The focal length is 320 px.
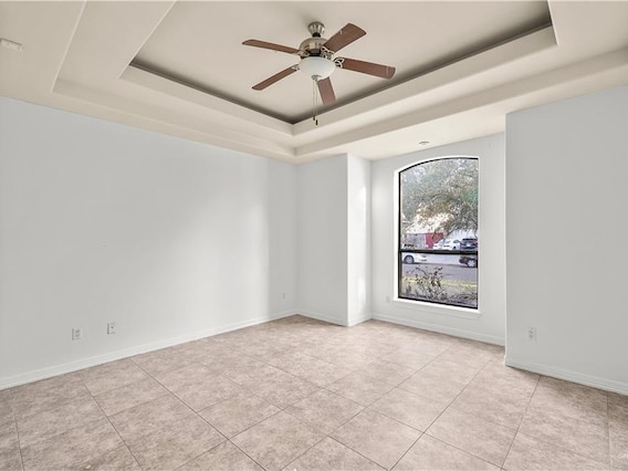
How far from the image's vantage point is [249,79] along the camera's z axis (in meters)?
3.35

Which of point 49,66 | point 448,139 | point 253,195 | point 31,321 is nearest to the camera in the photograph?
point 49,66

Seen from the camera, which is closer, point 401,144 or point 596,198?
point 596,198

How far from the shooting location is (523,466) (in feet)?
6.14

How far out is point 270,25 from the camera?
8.27ft

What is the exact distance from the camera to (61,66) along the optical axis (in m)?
2.73

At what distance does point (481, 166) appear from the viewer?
4.15 m

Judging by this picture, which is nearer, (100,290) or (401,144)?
(100,290)

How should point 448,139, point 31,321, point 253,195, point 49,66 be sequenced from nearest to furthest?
point 49,66
point 31,321
point 448,139
point 253,195

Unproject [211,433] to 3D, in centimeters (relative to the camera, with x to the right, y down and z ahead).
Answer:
(-72, 140, 229)

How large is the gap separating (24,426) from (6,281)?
139 cm

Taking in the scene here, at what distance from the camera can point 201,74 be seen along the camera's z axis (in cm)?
328

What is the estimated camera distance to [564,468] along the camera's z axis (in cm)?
184

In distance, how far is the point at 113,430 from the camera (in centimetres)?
236

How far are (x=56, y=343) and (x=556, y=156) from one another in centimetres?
533

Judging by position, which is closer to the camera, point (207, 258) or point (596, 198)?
point (596, 198)

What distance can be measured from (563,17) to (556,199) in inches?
65.3

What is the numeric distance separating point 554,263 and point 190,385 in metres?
3.71

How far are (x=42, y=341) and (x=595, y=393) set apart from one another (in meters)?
5.20

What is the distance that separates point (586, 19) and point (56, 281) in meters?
4.99

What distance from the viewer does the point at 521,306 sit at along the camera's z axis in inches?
128

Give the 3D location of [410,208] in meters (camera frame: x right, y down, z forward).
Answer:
(1.57, -0.44, 5.09)

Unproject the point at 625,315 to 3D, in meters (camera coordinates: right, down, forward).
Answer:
(2.73, 0.70, 2.68)
